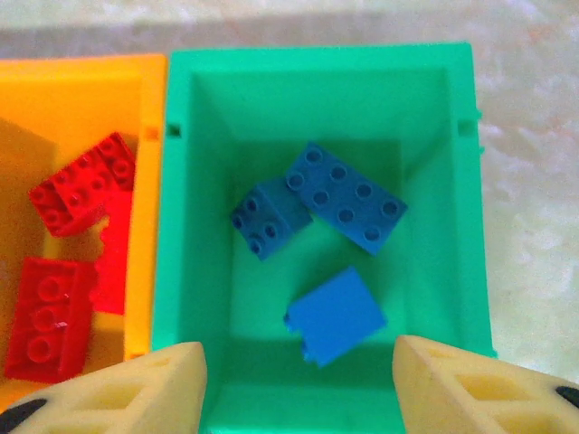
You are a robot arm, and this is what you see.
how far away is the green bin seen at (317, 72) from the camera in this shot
14.0 centimeters
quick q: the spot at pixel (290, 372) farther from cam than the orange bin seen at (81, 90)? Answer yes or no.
Yes
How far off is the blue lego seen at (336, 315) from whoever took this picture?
16.7 centimeters
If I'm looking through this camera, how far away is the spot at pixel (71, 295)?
19.1 centimeters
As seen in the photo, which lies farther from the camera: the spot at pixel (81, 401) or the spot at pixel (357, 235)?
The spot at pixel (357, 235)
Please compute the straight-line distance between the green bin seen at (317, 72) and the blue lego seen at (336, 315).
10.8 centimeters
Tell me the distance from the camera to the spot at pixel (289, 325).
17.3 centimeters
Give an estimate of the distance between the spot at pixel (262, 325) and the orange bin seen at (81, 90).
14.8 centimeters
